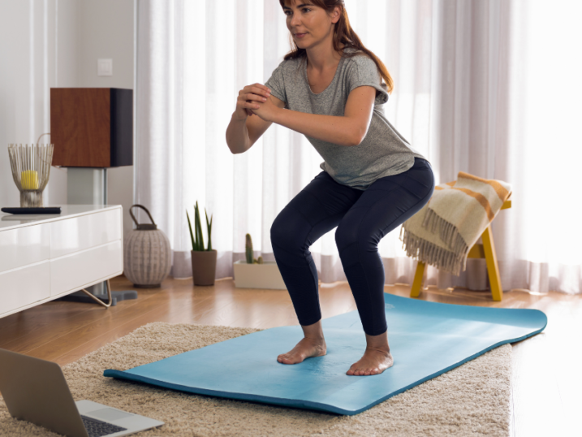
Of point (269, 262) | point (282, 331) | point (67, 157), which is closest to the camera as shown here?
point (282, 331)

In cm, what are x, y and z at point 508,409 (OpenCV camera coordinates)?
(56, 49, 176)

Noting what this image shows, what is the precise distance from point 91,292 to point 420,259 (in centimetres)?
166

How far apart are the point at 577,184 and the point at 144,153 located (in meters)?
2.43

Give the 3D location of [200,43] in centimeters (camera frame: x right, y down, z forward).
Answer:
(-54, -103, 393)

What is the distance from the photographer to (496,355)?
2.29m

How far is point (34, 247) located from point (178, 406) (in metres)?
1.03

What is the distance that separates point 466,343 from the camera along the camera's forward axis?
2388mm

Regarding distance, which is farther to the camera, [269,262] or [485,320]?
[269,262]

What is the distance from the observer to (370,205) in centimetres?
198

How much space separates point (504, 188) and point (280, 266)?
1.72 m

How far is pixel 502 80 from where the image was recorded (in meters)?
3.67

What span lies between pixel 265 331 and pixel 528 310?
1.20m

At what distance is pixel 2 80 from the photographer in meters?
3.18

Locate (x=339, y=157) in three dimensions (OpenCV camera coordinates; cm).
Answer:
(15, -19, 207)

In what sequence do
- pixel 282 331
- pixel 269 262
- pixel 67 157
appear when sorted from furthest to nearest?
pixel 269 262
pixel 67 157
pixel 282 331

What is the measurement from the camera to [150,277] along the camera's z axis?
3.58 m

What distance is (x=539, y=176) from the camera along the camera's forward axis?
3.69 meters

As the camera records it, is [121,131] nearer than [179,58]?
Yes

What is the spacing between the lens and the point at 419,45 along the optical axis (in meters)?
3.70

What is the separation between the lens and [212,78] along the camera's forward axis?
390 cm

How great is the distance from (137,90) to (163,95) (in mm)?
169

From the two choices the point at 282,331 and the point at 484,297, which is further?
the point at 484,297
